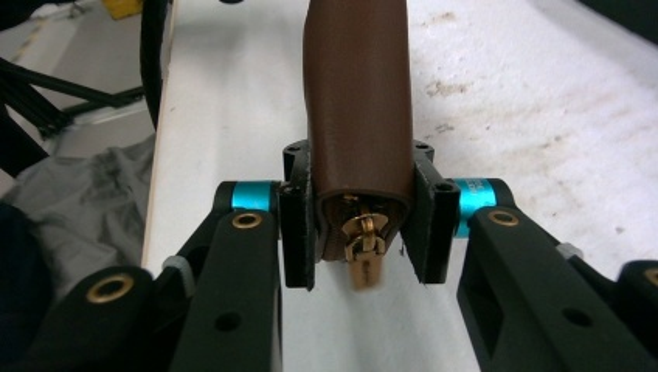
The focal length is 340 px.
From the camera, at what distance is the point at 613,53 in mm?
180

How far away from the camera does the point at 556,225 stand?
133mm

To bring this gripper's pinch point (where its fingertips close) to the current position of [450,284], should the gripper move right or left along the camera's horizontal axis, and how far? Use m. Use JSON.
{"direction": "right", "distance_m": 0.038}

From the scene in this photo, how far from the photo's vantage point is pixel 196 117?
0.738ft

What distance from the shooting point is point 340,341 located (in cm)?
12.5

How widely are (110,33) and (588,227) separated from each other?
2132 millimetres

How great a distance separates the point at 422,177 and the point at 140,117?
4.393 feet

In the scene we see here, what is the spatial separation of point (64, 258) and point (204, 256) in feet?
0.826

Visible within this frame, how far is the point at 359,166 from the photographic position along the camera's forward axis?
92 mm

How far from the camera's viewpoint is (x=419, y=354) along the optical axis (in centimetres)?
11.7

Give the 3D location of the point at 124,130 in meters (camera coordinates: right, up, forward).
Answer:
(-0.714, 0.192, 1.177)

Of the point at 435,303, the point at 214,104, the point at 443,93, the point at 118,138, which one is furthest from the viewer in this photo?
the point at 118,138

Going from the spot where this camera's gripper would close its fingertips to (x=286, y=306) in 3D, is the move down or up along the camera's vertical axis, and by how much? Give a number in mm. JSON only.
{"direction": "down", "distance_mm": 43}

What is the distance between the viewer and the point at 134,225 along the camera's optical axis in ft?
0.884

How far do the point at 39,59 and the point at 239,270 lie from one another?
2.265 m

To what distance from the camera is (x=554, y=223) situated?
0.134 m

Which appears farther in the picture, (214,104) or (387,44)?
(214,104)

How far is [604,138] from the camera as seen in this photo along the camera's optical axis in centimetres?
15.1

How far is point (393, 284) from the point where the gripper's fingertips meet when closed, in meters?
0.042

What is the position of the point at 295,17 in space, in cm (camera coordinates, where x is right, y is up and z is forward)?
(-2.7, 13.7, 27.4)

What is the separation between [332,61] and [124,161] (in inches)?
11.55

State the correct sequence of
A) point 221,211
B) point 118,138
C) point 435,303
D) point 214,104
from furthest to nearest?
1. point 118,138
2. point 214,104
3. point 435,303
4. point 221,211

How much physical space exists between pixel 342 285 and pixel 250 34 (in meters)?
0.225

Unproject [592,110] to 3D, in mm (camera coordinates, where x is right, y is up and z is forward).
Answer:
(127, 36, 161)

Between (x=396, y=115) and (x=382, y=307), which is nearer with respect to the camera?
(x=396, y=115)

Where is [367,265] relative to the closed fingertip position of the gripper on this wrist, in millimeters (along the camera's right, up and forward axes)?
(2, -16, -17)

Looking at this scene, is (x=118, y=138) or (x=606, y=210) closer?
(x=606, y=210)
